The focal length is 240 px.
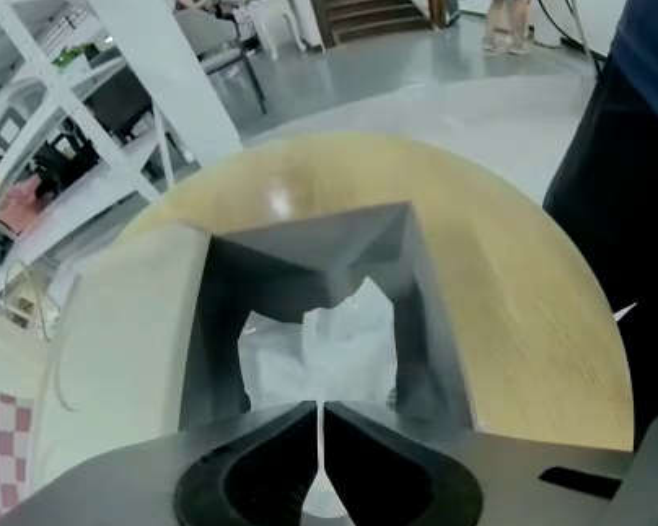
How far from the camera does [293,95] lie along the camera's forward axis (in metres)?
1.531

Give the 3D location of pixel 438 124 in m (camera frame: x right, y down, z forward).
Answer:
(0.552, -0.697, 1.106)

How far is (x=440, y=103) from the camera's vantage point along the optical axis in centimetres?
118.8

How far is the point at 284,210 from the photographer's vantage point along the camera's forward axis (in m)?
0.246

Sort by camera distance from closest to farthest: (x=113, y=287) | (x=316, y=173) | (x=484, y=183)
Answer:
1. (x=113, y=287)
2. (x=484, y=183)
3. (x=316, y=173)

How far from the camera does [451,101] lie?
46.69 inches

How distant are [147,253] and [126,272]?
20 millimetres

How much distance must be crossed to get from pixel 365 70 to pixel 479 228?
6.361 ft

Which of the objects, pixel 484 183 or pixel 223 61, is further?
pixel 223 61

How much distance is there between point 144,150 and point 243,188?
43.42 inches

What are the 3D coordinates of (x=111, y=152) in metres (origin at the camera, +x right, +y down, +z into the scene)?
(-0.778, -0.419, 0.670)

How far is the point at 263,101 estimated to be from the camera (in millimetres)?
1528

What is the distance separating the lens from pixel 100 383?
95 millimetres

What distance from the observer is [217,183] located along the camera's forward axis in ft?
1.005

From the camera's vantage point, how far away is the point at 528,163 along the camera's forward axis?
88.2 cm

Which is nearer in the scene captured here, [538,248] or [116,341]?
[116,341]
